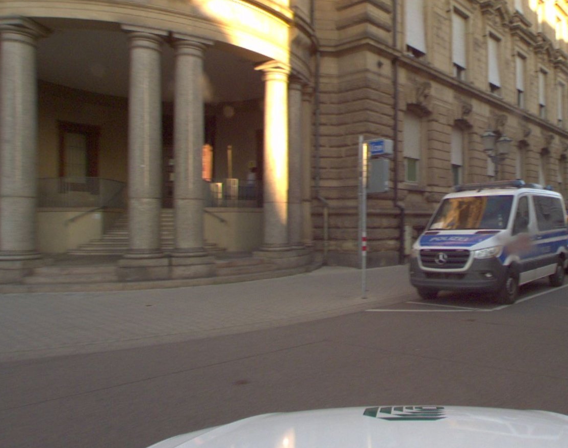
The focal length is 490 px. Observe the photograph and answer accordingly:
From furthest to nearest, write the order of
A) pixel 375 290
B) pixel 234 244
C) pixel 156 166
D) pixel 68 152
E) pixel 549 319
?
pixel 68 152 > pixel 234 244 > pixel 156 166 > pixel 375 290 > pixel 549 319

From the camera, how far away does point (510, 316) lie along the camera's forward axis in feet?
24.4

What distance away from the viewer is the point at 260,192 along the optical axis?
59.0ft

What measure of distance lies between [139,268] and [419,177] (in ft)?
37.4

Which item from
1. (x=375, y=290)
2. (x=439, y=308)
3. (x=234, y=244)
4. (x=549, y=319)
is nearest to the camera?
(x=549, y=319)

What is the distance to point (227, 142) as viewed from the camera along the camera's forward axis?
21571mm

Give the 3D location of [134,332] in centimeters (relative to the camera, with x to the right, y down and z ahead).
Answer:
(-206, 157, 798)

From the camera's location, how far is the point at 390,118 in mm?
16665

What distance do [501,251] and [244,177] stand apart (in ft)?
45.9

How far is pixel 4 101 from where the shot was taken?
12.7 meters

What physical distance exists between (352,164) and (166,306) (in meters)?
8.68

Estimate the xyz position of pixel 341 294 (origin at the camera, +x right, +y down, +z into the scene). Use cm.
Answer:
(133, 151, 1078)

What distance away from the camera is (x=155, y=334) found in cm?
776

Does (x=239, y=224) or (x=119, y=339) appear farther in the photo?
(x=239, y=224)

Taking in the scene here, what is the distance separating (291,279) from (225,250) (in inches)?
180

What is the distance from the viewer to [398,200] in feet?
57.1

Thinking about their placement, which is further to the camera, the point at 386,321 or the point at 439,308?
the point at 439,308

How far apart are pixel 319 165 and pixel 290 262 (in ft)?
13.1

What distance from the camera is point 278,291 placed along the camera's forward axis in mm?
11220

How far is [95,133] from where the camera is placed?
21.0m

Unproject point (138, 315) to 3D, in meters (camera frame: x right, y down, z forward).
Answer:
(-2.33, 1.54, 9.27)

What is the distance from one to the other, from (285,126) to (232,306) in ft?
21.7

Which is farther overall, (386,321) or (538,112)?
(538,112)
